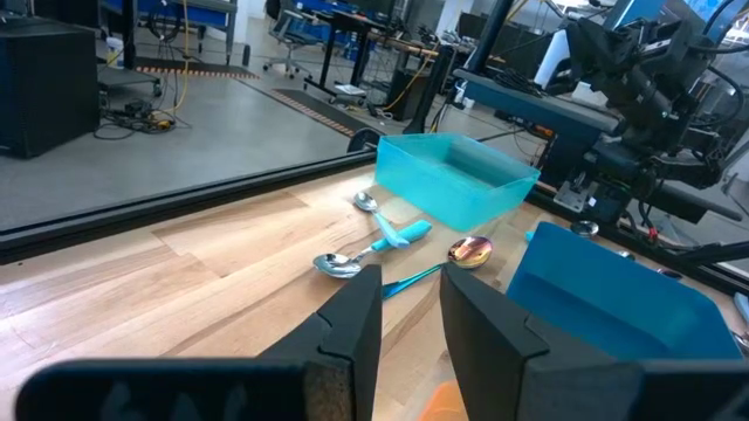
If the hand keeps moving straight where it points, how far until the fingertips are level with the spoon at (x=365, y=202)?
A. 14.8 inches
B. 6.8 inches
A
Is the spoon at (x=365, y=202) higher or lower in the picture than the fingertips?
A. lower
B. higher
B
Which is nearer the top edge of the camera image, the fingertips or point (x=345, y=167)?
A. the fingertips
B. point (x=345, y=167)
B
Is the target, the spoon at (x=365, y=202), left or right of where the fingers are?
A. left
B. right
A
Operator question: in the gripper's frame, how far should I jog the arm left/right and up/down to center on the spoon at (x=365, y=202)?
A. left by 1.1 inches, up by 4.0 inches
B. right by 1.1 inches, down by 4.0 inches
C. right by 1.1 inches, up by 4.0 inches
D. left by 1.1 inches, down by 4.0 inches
D
